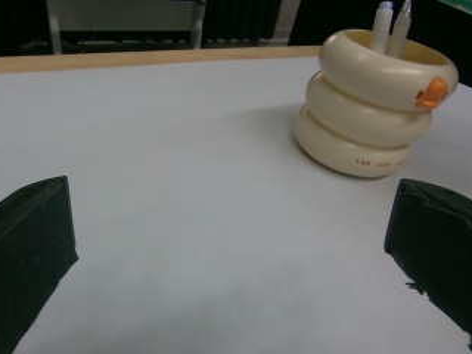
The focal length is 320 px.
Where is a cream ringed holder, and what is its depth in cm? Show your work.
Location: (373, 103)
Edges: (308, 81), (428, 126)
Span in pixels = √((428 − 308)² + (126 − 81)²) = 128 px
Physical span ≈ 9.9 cm
Distance = focal length × physical span / span in pixels = 320 × 9.9 / 128 = 24.8 cm
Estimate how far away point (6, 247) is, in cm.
6.0
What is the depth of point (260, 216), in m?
0.227
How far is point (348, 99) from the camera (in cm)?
24.3
